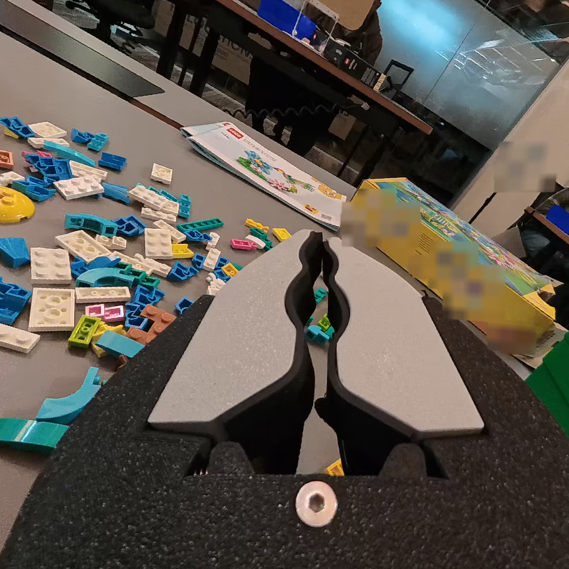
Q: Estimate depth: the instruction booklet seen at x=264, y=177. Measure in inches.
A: The depth is 16.3 inches.
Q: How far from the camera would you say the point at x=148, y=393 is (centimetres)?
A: That's 7.3 centimetres.
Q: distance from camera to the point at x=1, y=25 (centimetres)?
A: 40.6 centimetres, roughly.
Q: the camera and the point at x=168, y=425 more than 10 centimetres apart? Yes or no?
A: no
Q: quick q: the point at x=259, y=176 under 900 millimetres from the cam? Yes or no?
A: yes
